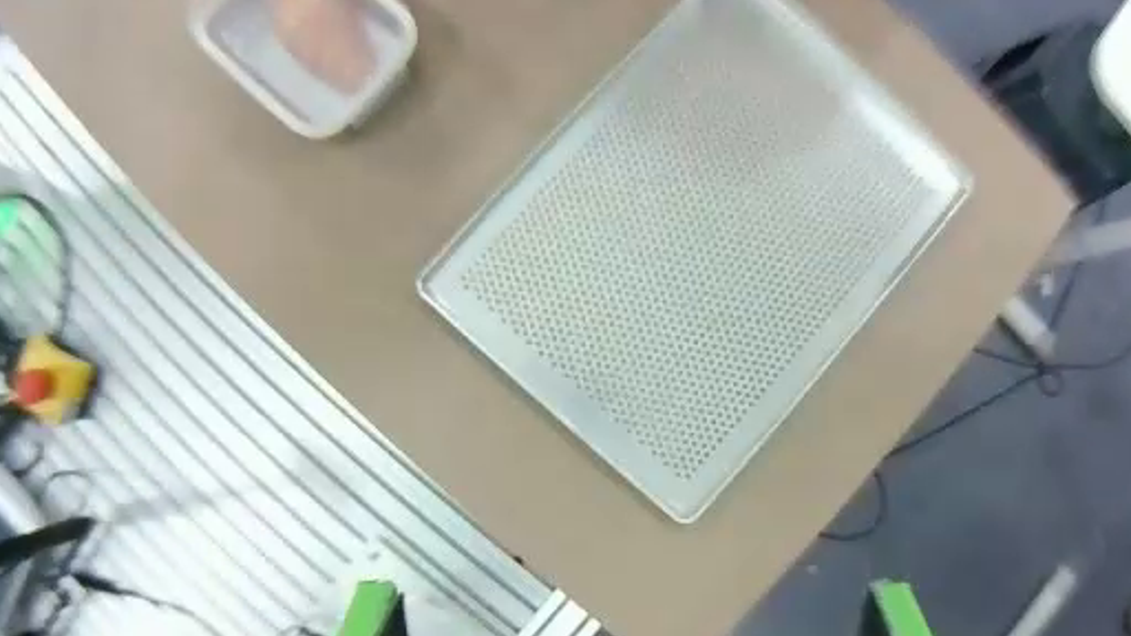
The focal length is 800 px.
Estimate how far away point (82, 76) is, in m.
0.621
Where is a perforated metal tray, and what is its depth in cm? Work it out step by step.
Position in the image: (699, 230)
Edges: (569, 116), (835, 356)
Size in the image = sqrt((835 - 569)**2 + (356 - 116)**2) = 358 px
Physical size ~ 30.6 cm
Depth = focal length * physical size / size in the image = 800 * 30.6 / 358 = 68.4 cm
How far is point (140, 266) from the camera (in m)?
0.766
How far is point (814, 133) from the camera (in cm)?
67.1
